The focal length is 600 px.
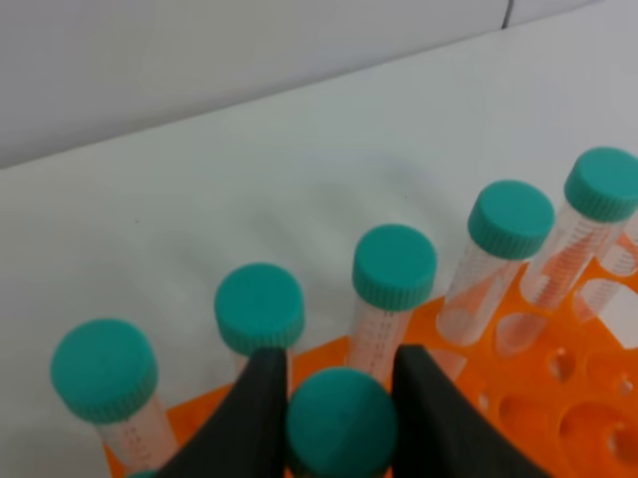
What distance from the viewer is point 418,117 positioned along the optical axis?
356mm

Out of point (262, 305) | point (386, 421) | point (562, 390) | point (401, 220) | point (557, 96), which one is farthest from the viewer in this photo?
point (557, 96)

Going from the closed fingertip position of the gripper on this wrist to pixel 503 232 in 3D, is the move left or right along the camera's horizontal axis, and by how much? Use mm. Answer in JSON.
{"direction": "right", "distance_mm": 43}

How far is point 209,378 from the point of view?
0.796 ft

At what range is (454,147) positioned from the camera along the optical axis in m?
0.340

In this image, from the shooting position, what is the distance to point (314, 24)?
13.53 inches

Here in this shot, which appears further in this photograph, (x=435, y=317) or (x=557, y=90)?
(x=557, y=90)

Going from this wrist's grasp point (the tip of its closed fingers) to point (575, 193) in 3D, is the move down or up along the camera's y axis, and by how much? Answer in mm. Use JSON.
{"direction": "up", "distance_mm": 44}

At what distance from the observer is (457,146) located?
0.341 meters

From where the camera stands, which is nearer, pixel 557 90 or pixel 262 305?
pixel 262 305

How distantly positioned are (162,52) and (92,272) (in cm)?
12.0

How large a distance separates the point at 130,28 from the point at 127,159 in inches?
2.57

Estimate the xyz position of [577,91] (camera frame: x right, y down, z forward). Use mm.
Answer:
(157, -94, 379)

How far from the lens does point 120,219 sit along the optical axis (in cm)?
29.3

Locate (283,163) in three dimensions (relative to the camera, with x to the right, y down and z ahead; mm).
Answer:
(-22, -42, 324)

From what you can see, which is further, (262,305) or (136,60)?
(136,60)

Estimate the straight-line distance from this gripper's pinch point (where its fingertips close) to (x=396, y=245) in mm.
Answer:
41

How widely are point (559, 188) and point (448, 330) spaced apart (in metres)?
0.162

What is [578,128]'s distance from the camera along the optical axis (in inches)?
14.01

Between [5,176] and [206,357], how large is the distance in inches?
5.82

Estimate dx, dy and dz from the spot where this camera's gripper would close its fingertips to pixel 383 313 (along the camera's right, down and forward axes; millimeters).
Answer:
(12, -12, 30)

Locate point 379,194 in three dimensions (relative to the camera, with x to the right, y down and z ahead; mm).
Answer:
(28, -25, 314)

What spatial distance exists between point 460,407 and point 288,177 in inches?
9.19

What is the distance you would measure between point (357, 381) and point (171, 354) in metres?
0.153

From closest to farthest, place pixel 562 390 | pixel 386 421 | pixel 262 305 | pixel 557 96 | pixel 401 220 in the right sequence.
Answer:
1. pixel 386 421
2. pixel 262 305
3. pixel 562 390
4. pixel 401 220
5. pixel 557 96

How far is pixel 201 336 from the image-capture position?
25.5 centimetres

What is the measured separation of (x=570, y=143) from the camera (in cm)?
34.8
